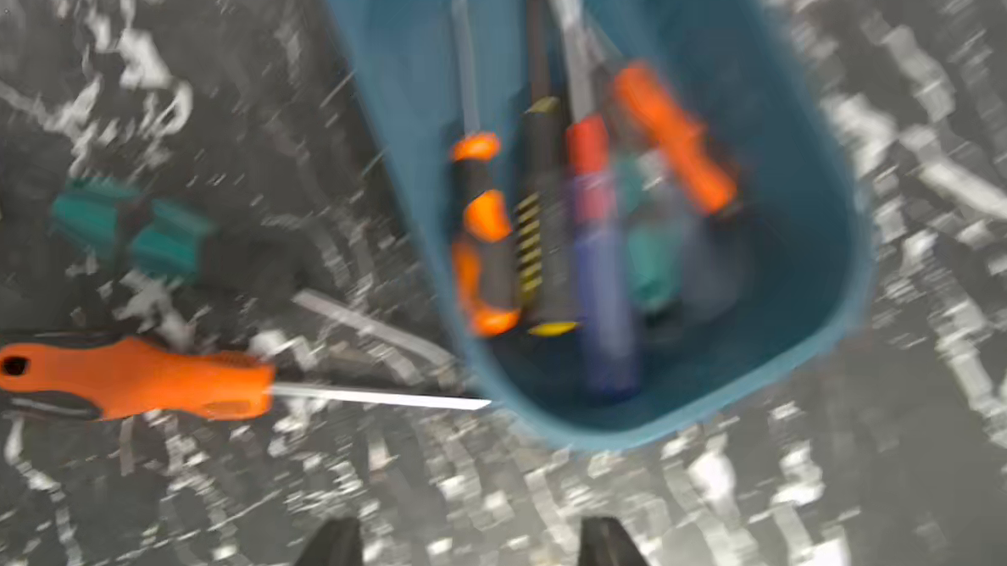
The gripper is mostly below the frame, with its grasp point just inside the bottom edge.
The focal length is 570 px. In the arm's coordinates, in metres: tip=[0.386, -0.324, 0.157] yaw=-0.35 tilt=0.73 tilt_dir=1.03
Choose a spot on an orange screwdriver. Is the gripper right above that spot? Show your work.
Orange screwdriver: at (93, 377)
Going straight down, the gripper lands at: (416, 450)
Gap right in the picture ≈ -0.122 m
Gap up in the picture ≈ 0.028 m
Picture right, in the arm's axes = (cos(yaw), sin(yaw)) = (cos(-0.35), sin(-0.35)) = (0.939, -0.343)
Picture up, in the arm's axes = (-sin(yaw), cos(yaw)) = (0.343, 0.939)
Move = gap right · picture right + gap up · picture up = -0.122 · (0.939, -0.343) + 0.028 · (0.343, 0.939) = (-0.105, 0.068) m
New position = tip + move = (0.386, -0.324) + (-0.105, 0.068) = (0.281, -0.256) m
Length of the move = √((-0.105)² + 0.068²) = 0.125 m
Lined up (within 0.02 m)? 0.125 ≥ 0.02, so no
